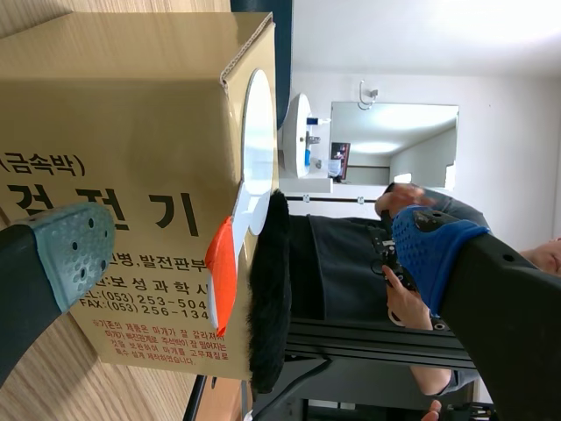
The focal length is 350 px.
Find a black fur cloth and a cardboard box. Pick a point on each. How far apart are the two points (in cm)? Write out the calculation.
Black fur cloth: at (269, 280), depth ~ 15.1 cm
Cardboard box: at (121, 104), depth ~ 9.8 cm
Gap across the image ~ 7.3 cm
Depth gap = 15.1 - 9.8 = 5.3 cm
Distance = sqrt(gap across the image**2 + depth gap**2) = sqrt(7.3**2 + 5.3**2) = 9.0 cm
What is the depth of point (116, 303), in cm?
16.2
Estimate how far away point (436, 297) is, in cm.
9.2
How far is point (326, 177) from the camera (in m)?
2.368
